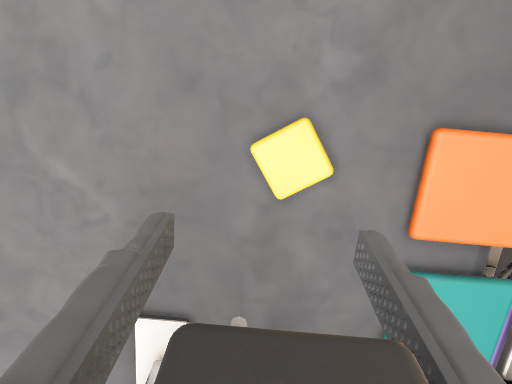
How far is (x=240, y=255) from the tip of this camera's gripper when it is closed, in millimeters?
157

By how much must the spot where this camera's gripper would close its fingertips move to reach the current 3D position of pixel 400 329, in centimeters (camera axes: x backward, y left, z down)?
(5.5, -3.9, 2.1)

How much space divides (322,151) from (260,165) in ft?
0.156

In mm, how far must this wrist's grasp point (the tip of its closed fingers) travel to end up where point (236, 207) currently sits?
140

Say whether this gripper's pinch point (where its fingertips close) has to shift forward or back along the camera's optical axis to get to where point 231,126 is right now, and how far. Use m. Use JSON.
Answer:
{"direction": "forward", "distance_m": 0.117}

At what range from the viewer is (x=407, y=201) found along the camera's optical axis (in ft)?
0.984

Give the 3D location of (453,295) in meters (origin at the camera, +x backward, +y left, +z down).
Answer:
(-0.313, -0.165, 0.087)

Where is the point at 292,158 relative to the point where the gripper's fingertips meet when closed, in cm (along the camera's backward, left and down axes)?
(-11.3, -2.3, -4.6)

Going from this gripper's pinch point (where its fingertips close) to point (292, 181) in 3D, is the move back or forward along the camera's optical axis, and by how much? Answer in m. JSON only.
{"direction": "forward", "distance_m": 0.119}

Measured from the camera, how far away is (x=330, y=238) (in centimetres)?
31.2

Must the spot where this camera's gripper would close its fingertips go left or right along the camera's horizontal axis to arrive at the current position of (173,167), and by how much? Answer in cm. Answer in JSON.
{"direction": "left", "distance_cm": 6.9}

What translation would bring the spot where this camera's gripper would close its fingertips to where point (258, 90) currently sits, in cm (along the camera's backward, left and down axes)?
(-10.7, 0.2, -9.5)

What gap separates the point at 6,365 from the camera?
36.5 cm

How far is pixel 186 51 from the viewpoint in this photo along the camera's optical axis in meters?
0.267

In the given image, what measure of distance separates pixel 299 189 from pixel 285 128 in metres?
0.048

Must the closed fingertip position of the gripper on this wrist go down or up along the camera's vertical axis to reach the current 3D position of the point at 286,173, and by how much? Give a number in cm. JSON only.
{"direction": "up", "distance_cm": 3.5}

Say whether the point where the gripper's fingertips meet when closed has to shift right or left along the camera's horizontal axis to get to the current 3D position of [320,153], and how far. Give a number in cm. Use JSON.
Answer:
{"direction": "right", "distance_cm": 4.4}

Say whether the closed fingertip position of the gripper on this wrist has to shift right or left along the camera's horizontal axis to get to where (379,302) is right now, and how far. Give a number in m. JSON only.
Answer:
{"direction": "right", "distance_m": 0.039}

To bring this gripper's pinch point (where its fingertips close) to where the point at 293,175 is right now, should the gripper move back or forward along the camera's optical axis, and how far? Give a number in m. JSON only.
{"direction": "forward", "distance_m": 0.117}

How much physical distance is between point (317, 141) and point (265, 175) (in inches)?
1.83
